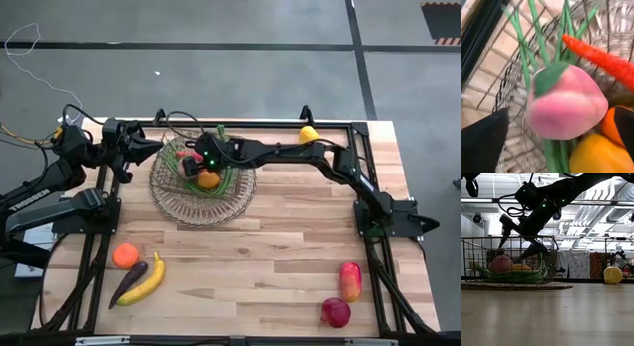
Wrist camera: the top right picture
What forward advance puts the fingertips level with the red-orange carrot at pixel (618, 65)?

Roughly 0.058 meters

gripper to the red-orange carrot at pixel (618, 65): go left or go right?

Right

